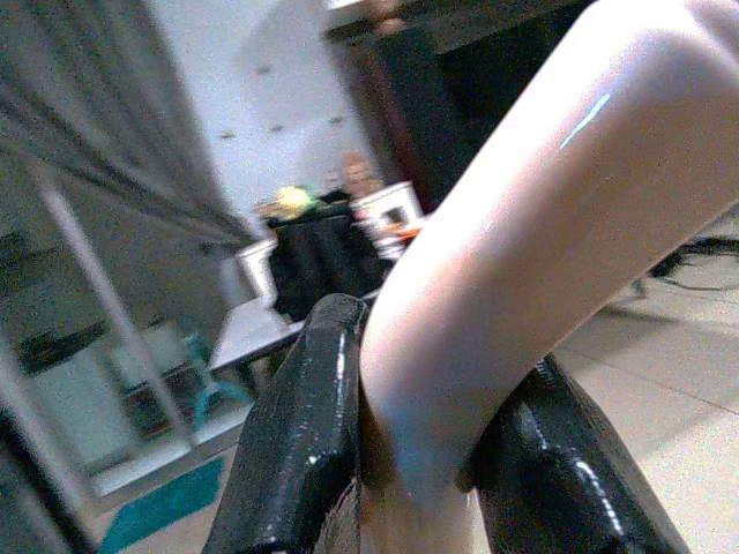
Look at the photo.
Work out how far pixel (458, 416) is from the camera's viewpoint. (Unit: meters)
0.064 m
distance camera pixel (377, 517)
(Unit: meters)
0.074 m
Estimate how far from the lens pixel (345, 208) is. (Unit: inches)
39.4 in
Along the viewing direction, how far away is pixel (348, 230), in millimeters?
990 mm
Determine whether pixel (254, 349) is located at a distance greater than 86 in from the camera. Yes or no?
No
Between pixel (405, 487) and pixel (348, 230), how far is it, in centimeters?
92.9 cm
